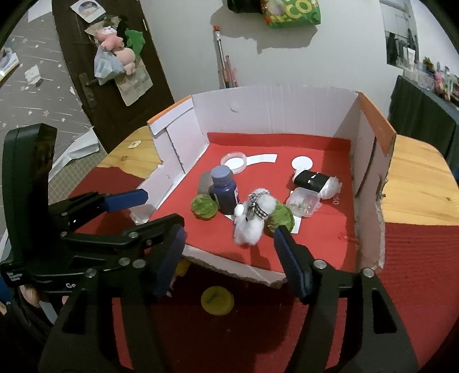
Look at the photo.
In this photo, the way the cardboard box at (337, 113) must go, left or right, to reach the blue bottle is left.
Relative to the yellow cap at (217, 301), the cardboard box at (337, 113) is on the right in the image.
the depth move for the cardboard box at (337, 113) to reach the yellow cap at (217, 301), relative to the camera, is closer
